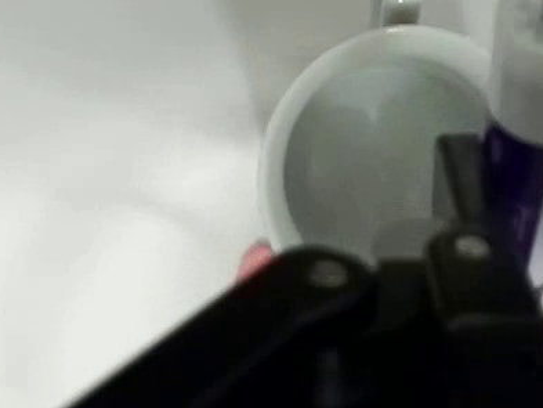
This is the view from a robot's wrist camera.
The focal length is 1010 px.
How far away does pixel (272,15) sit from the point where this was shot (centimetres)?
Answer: Around 40.2 centimetres
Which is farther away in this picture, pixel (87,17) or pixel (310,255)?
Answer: Pixel (87,17)
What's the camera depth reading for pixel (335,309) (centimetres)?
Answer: Around 11.5 centimetres
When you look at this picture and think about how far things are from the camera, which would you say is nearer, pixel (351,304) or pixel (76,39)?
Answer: Pixel (351,304)
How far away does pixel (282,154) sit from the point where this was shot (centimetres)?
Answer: Around 31.4 centimetres
